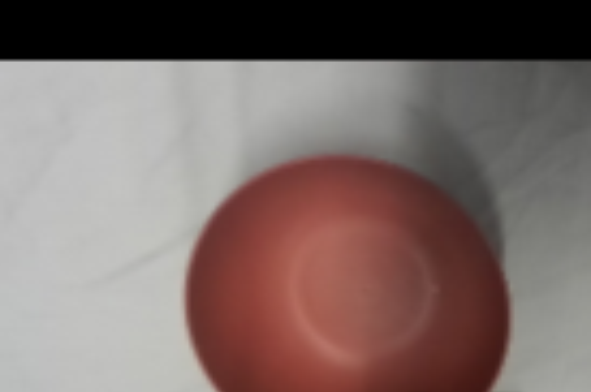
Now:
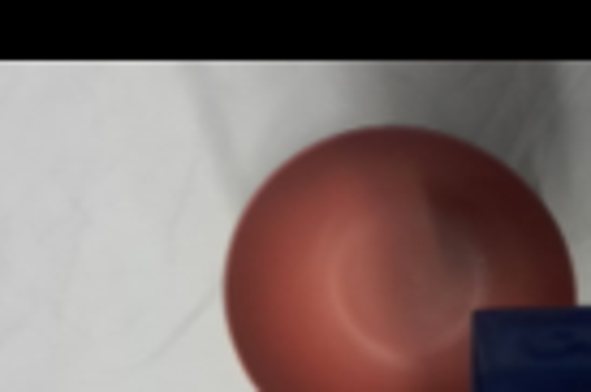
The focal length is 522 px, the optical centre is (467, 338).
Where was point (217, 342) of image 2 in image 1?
[165, 298]
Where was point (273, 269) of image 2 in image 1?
[239, 253]
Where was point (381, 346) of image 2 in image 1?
[321, 345]
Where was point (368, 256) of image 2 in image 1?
[332, 261]
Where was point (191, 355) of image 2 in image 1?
[135, 303]
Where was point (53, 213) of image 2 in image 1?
[32, 132]
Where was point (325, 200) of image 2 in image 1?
[306, 204]
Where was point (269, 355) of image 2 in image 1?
[213, 330]
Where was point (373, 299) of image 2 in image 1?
[325, 300]
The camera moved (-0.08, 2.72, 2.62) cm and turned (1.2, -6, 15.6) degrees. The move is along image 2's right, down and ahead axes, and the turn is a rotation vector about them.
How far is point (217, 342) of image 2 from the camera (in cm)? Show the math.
Match in image 1: (165, 298)
Lens distortion: small
With the camera's turn undone = (165, 298) rotated by (-1.2, 6, -15.6) degrees = (235, 382)
Shift in y = 382 - 342 = 40 px
Pixels from centre = 382 - 338 = 44 px
Depth = (focal length * move down - pixels from centre * move ahead) / shift = (522 * 2.72 - 44 * 2.62) / 40 = (1419.84 - 115.28) / 40 = 1304.56 / 40 = 32.6 cm
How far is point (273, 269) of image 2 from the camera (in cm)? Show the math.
Match in image 1: (239, 253)
Lens distortion: small
With the camera's turn undone = (239, 253) rotated by (-1.2, 6, -15.6) degrees = (289, 322)
Shift in y = 322 - 269 = 53 px
Pixels from centre = 322 - 338 = -16 px
Depth = (focal length * move down - pixels from centre * move ahead) / shift = (522 * 2.72 - (-16) * 2.62) / 53 = (1419.84 - (-41.92)) / 53 = 1461.76 / 53 = 27.6 cm
